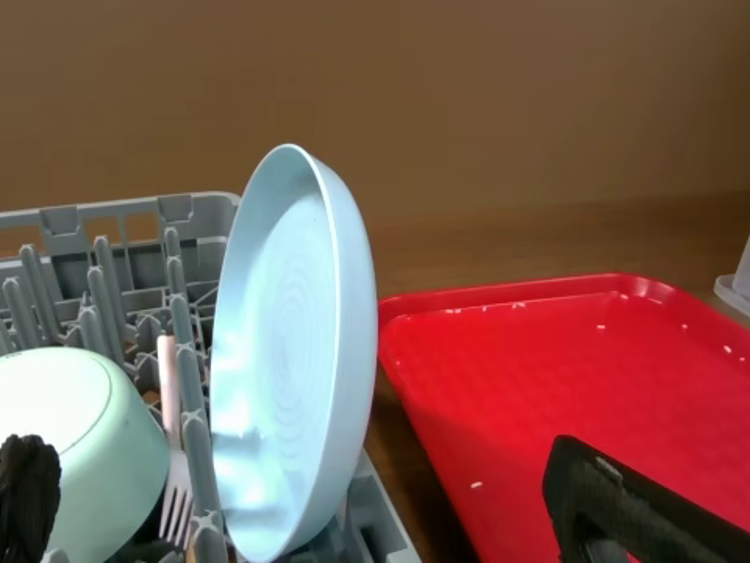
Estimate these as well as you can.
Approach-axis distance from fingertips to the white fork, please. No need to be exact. Estimated 96 mm.
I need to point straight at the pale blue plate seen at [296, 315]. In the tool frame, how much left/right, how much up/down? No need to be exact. The in-plane displacement from the gripper axis to the pale blue plate seen at [296, 315] amounts to 3 mm to the left and 61 mm down.
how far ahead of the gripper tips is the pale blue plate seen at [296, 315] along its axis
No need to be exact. About 163 mm, forward only.
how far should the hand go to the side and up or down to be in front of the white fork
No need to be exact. Approximately 57 mm to the left and 121 mm down.
